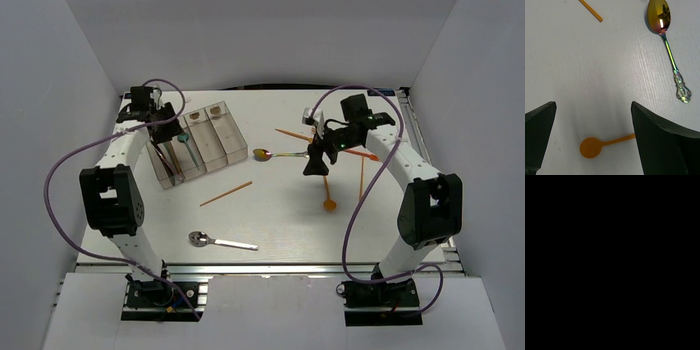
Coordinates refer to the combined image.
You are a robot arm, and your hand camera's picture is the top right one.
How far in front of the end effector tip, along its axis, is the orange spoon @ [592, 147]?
0.4 in along the approach axis.
